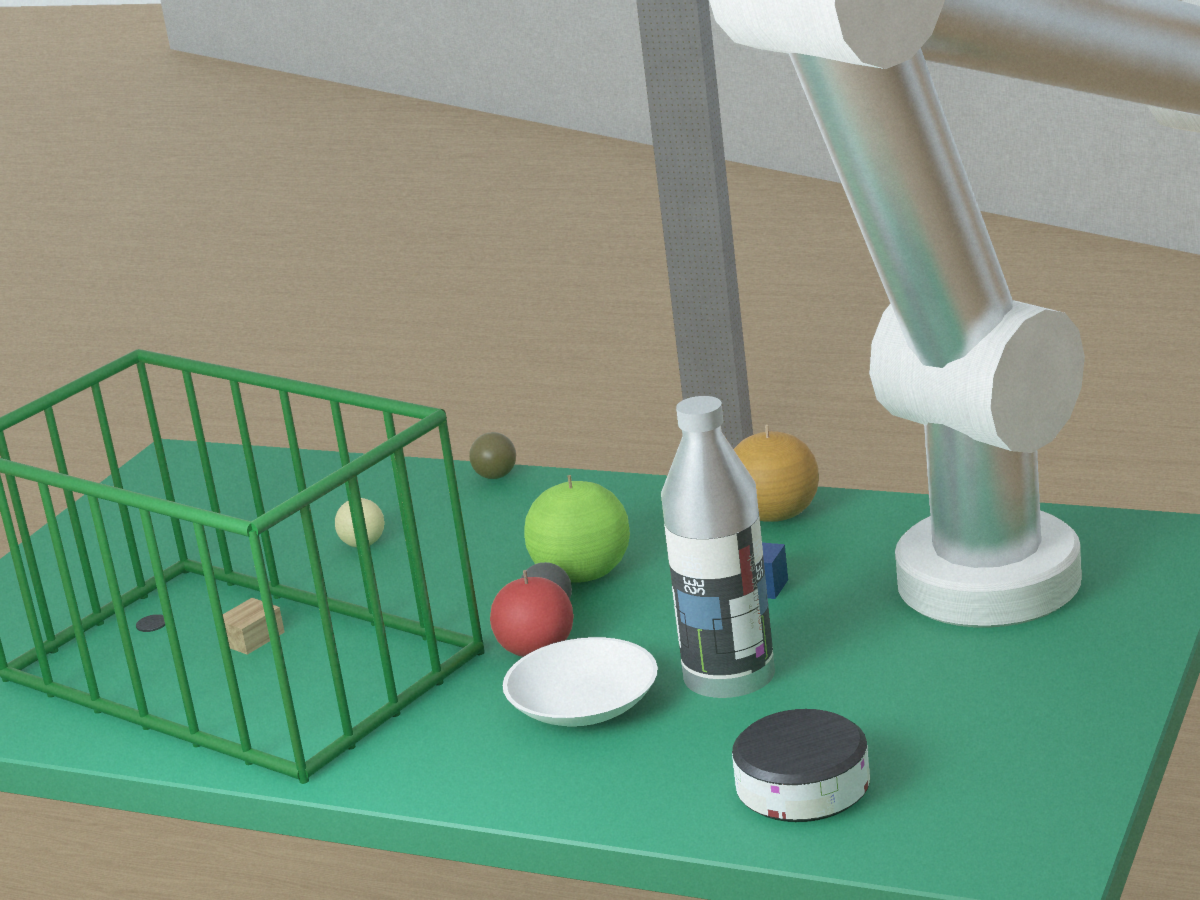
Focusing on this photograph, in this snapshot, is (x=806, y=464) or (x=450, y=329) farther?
(x=450, y=329)

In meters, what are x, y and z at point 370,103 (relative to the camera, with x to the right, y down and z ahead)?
(-0.579, -0.874, 5.764)

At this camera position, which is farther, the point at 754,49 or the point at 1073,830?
the point at 754,49

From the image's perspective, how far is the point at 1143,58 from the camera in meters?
1.58

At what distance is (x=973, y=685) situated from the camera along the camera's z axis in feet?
5.06

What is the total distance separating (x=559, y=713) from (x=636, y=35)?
143.85 inches

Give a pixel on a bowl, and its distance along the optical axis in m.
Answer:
(580, 680), 1.604 m

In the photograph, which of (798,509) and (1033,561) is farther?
(798,509)

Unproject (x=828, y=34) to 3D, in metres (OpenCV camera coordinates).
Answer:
(0.135, -0.246, 1.355)

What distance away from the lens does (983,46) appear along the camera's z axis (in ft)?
4.83

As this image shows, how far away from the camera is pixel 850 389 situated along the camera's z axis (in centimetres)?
377.2

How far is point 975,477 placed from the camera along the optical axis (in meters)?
1.59

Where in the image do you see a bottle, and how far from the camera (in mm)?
(716,559), 1523 mm

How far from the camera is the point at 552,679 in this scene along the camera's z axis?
1.60 m

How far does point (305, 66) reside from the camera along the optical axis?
6.08 m

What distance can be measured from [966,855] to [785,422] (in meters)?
2.33

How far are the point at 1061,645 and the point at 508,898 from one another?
1159mm

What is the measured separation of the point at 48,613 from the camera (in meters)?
1.74

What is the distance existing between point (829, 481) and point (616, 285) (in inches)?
39.69
